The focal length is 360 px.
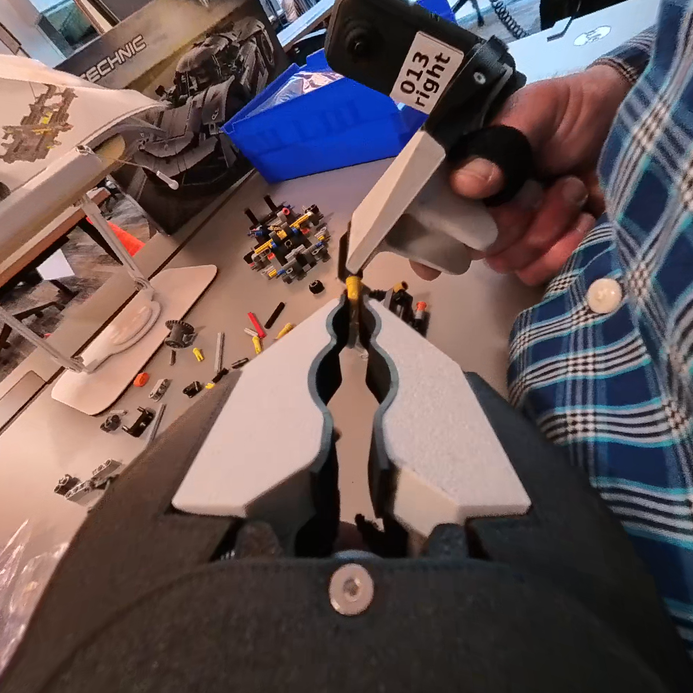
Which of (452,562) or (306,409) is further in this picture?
(306,409)

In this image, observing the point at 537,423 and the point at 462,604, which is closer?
the point at 462,604

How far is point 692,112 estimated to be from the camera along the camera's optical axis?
63 mm

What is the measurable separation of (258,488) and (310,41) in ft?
8.856

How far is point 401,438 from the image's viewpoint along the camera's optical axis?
0.076m

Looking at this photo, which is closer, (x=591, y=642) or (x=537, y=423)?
(x=591, y=642)

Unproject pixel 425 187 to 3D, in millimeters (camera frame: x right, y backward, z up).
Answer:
(34, -155, 69)

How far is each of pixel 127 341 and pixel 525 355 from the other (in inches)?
18.29

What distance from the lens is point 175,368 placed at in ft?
1.245

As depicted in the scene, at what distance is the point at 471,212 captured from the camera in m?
0.163

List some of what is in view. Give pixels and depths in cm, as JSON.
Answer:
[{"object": "blue bin", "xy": [320, 128], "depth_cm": 45.9}, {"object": "stand", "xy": [125, 328], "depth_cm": 47.1}, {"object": "grey table", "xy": [461, 316], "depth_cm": 24.8}, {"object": "multicoloured sub-assembly", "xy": [289, 246], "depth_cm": 40.4}]

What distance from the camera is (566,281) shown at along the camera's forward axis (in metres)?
0.154

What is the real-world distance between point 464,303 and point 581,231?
85 mm

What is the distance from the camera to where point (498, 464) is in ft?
0.231

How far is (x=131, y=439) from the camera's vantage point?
0.336m

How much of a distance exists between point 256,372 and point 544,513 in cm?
6.9

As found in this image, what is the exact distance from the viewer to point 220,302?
1.389ft

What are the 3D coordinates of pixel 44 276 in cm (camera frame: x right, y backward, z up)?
(-277.4, -340.3, 65.3)
